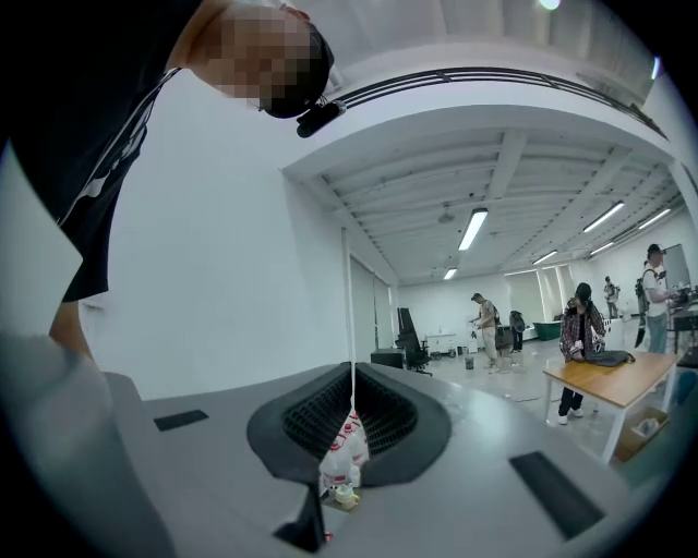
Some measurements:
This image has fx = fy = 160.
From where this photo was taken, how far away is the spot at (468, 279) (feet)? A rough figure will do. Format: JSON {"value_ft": 15}
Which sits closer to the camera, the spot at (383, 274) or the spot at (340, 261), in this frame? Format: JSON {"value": "spot at (340, 261)"}
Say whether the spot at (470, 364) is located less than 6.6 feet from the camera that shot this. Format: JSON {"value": false}
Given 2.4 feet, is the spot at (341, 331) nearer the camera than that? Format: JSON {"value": false}
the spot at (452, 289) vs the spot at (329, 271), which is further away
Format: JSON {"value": "spot at (452, 289)"}
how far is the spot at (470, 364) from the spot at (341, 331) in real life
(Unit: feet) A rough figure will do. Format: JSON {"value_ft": 12}
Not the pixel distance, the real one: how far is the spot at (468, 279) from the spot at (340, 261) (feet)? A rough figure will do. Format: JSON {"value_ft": 15}
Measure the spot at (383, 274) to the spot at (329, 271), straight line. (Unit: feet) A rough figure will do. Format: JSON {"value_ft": 8}
